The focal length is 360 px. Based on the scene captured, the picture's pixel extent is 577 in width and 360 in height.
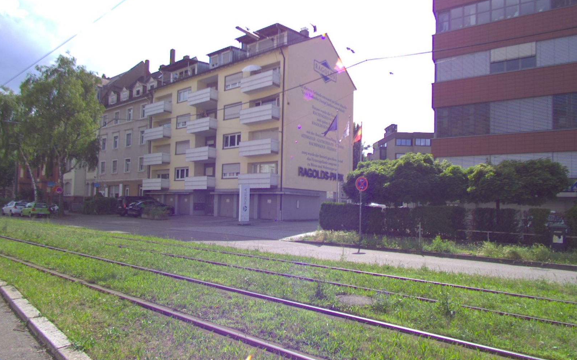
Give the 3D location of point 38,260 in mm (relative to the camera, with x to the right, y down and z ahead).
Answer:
(-5887, 1852, 8273)

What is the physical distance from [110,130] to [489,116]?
4470 centimetres

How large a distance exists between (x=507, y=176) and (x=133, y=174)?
40.5m

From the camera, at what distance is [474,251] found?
1341cm

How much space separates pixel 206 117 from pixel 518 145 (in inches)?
1122

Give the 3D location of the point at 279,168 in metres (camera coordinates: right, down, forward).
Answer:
(-0.74, -0.95, 30.28)

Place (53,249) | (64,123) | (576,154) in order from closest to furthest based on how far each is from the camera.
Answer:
(53,249)
(576,154)
(64,123)

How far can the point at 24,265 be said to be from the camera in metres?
7.28

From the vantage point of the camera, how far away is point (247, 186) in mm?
30948

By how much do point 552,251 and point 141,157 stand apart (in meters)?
41.7

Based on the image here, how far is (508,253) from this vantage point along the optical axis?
38.8 feet

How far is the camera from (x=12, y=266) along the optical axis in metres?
7.17

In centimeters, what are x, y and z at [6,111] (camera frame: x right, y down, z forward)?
(-2867, -674, 3588)

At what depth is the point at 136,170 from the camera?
144ft

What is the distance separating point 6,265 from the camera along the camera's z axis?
7.20 meters

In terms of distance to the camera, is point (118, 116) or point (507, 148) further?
point (118, 116)

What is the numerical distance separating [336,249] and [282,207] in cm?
1582

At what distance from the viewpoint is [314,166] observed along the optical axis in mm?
33466

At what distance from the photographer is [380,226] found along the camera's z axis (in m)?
18.4

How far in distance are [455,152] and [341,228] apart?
53.1ft

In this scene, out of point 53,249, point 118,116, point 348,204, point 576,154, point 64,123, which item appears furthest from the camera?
point 118,116

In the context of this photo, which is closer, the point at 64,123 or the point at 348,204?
the point at 348,204

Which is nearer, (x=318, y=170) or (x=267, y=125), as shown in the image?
(x=267, y=125)
